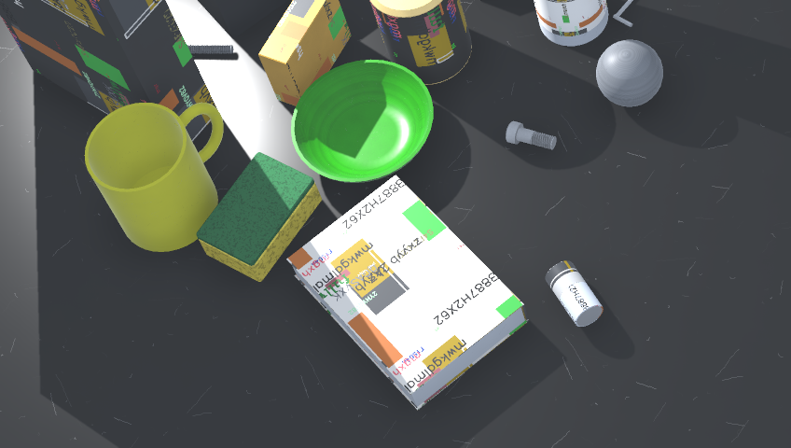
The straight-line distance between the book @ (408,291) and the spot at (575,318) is 0.5 feet.
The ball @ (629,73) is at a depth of 6.0 feet.
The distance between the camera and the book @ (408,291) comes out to 5.8 feet.
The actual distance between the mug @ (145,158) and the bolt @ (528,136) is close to 1.1 feet.
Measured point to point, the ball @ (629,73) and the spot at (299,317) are 1.1 feet apart.
